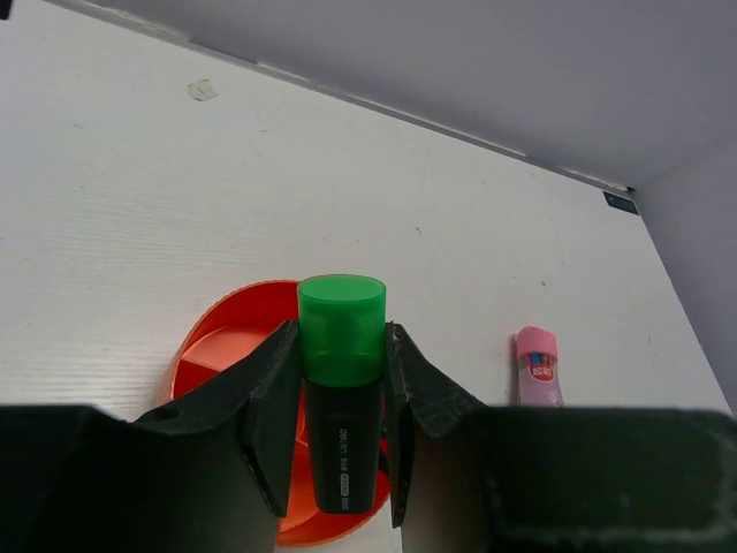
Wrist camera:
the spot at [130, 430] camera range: 4.1 cm
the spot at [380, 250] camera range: 47.1 cm
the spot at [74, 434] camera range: 3.7 cm
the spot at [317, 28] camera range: 49.2 cm
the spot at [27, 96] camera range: 34.9 cm
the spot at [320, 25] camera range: 49.2 cm
